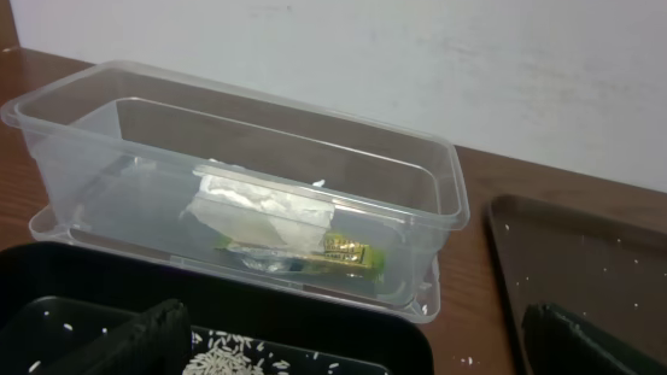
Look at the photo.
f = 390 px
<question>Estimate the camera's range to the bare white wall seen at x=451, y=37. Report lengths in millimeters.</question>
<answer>538 mm.</answer>
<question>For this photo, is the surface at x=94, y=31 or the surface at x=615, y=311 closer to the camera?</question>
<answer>The surface at x=615, y=311.</answer>
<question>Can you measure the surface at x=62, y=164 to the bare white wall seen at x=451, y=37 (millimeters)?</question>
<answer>479 mm.</answer>
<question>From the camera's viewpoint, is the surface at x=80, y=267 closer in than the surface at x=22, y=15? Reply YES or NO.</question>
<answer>YES.</answer>
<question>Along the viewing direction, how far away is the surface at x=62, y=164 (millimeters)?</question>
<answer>285 mm.</answer>
